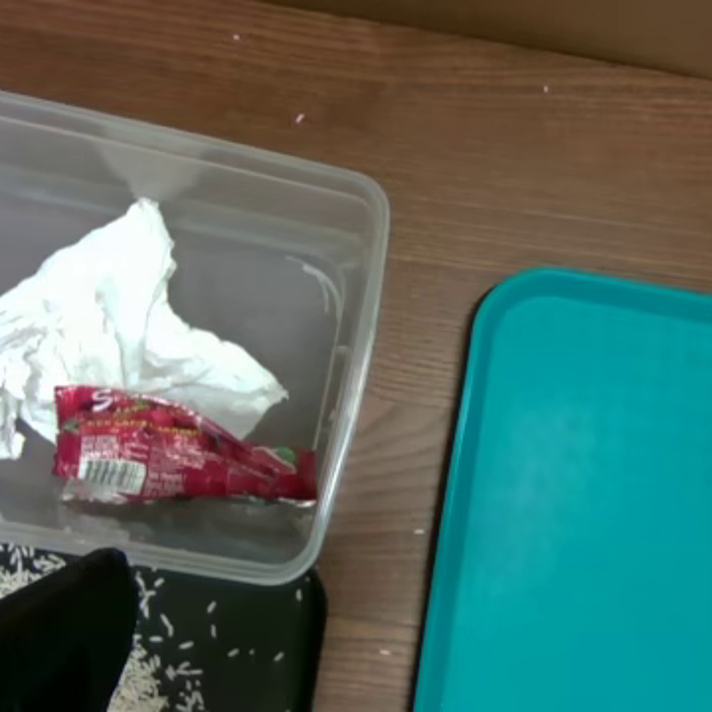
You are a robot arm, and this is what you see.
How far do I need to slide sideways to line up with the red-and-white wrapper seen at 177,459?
138 mm to the left
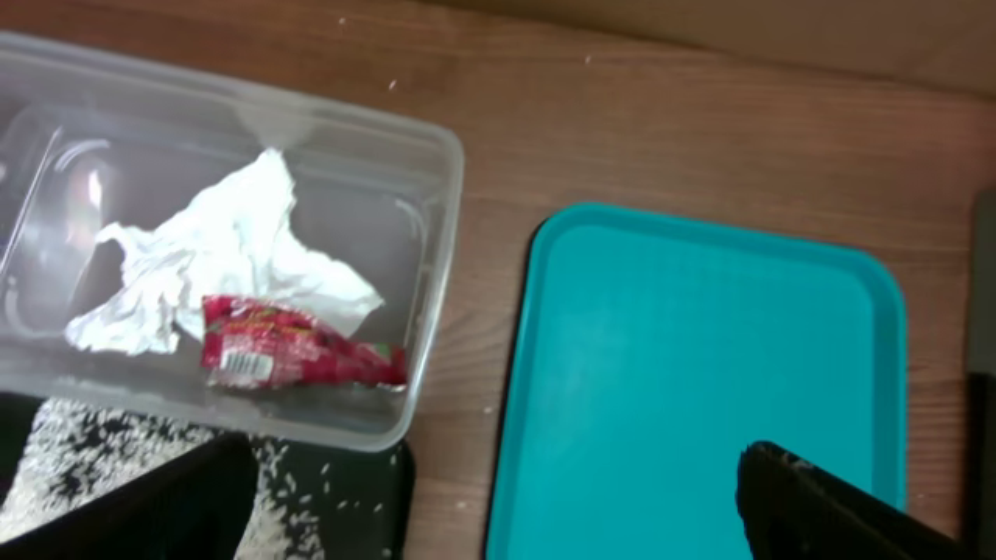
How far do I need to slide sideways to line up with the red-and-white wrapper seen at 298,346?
132 mm to the left
